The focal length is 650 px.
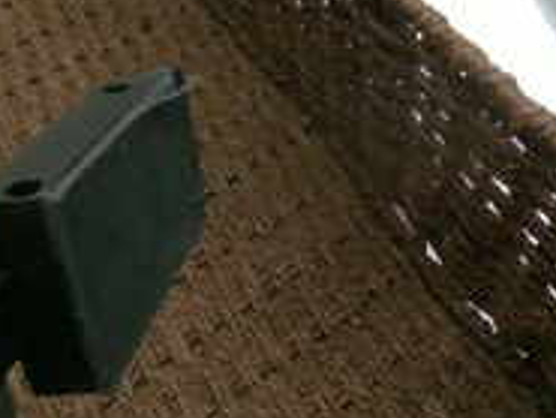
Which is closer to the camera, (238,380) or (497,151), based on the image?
(497,151)

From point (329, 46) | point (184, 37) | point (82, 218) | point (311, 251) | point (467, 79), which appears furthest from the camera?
point (184, 37)

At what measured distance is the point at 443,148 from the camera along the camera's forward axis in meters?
0.194

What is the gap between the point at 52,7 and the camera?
343mm

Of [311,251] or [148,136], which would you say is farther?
[311,251]

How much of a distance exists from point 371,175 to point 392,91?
0.062 m

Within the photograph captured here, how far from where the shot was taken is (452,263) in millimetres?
236

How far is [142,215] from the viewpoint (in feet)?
0.304

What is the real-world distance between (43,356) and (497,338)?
0.185 m

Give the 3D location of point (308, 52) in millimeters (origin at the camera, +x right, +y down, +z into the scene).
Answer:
(12, -61, 255)

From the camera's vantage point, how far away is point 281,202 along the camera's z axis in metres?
0.276

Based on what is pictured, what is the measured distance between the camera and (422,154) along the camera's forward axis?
8.24 inches

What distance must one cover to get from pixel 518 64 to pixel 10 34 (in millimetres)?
246

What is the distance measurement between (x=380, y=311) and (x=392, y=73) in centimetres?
9.4

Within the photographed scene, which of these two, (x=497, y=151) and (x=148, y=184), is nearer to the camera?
(x=148, y=184)

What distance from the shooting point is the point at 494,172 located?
0.174m

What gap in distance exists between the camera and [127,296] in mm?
89

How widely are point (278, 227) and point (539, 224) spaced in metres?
0.124

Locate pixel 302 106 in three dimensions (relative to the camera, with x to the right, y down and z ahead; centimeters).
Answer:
(1.2, -4.6, 29.4)

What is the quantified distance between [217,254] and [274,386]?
0.189ft

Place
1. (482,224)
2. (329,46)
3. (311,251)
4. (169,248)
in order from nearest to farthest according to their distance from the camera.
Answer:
(169,248), (482,224), (329,46), (311,251)

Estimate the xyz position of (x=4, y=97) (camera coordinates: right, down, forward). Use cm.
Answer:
(-11.8, -5.0, 31.6)

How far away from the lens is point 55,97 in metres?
0.314
